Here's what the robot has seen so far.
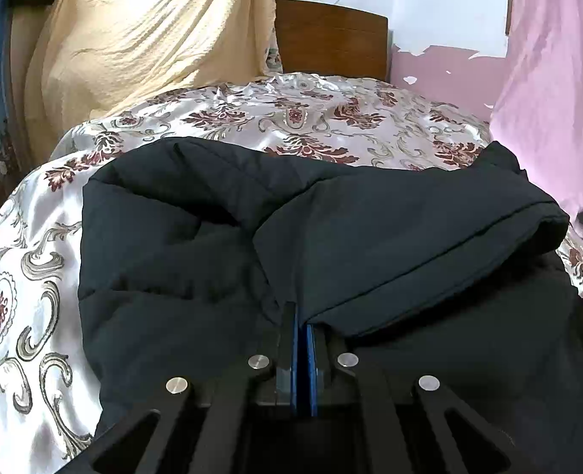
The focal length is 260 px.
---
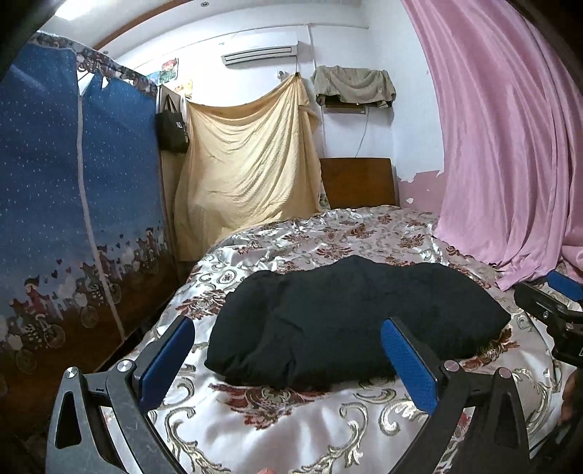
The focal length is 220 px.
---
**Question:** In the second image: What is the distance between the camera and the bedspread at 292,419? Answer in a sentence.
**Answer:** It's roughly 176 millimeters from the lens.

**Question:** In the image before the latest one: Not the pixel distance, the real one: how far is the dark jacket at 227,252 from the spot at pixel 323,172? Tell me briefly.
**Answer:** approx 79 millimeters

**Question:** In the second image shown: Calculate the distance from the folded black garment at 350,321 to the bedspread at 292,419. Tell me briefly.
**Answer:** 163 millimeters

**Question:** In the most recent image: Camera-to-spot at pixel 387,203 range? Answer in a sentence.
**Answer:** It's 1959 millimeters away.

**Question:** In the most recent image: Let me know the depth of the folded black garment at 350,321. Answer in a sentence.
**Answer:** I'd say 299 millimeters.

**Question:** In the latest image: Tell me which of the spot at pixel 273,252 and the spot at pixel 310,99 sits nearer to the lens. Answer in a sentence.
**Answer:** The spot at pixel 273,252 is closer.

